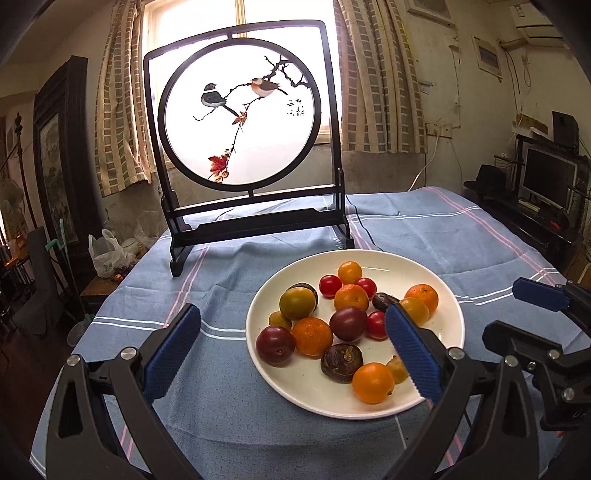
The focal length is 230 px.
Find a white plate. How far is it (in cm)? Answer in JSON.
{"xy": [300, 380], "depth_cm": 19.5}
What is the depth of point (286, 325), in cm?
24.1
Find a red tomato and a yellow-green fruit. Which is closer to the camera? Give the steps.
Red tomato: pixel (329, 285), depth ≈ 29.2 cm
Yellow-green fruit: pixel (296, 302), depth ≈ 23.6 cm
Comparison: 23.6 < 29.2
Closer to the camera: yellow-green fruit
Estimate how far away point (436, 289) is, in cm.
25.4
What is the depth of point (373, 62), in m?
0.691
